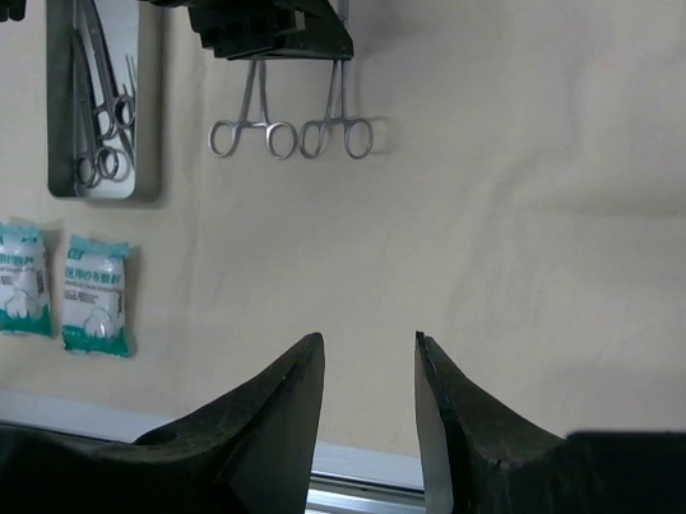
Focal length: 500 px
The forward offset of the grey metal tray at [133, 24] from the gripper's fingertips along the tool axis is 0.351 metres.
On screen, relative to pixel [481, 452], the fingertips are higher.
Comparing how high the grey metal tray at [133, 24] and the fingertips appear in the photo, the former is higher.
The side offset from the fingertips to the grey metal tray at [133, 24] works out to 0.209 metres left.
